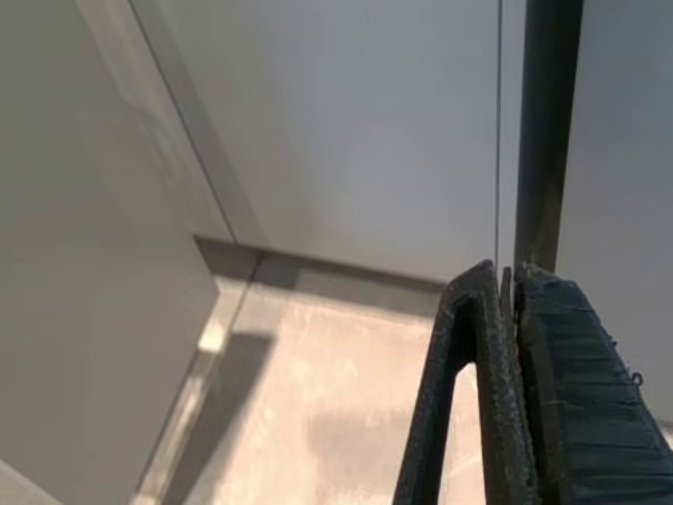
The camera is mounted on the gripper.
The distance from the camera to the spot at (56,102) is 26.4 inches.
From the spot at (608,197) to the spot at (371,302) it is 18.2 inches.
Of the spot at (273,349) and the spot at (608,197), the one farther from the camera is the spot at (273,349).
The range from the camera to the spot at (349,449) is 37.3 inches.
The vector from the spot at (56,102) to the spot at (333,238) has a length of 13.8 inches.
Ranking the spot at (371,302) and the spot at (91,158) by depth, the farther comes out as the spot at (371,302).
